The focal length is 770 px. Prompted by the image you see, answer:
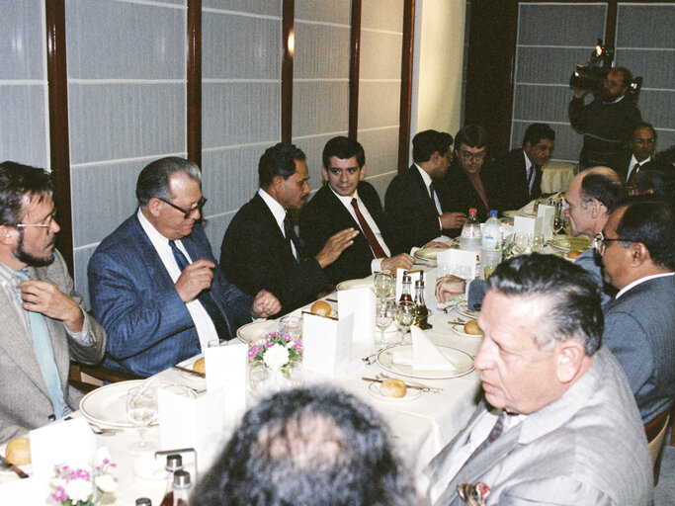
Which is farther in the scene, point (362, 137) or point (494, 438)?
point (362, 137)

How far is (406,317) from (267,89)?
118 inches

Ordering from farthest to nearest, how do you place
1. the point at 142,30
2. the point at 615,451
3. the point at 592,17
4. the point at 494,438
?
the point at 592,17 > the point at 142,30 > the point at 494,438 > the point at 615,451

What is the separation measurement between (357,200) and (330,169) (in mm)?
287

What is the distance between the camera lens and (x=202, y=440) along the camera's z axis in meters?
1.83

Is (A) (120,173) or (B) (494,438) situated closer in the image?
(B) (494,438)

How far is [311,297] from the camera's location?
4.08 meters

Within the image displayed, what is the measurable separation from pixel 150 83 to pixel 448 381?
2609 mm

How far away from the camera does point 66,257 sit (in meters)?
3.76

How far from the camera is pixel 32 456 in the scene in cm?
165

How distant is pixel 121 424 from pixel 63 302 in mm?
631

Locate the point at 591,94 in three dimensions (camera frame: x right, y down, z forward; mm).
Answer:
(2986, -1865, 9097)

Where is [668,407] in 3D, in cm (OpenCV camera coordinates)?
(98, 46, 228)

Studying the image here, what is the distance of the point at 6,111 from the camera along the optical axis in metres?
3.37

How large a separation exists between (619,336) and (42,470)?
64.0 inches

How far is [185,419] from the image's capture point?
182 centimetres

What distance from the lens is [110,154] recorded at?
4.00 metres

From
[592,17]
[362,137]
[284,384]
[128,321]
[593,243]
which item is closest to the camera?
[284,384]

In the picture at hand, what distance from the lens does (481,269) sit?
3899 mm

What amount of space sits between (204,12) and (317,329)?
112 inches

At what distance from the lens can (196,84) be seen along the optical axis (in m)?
4.57

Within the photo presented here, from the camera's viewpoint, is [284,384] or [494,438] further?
[284,384]

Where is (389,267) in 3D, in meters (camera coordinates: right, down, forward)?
(0.27, 0.07, 3.91)
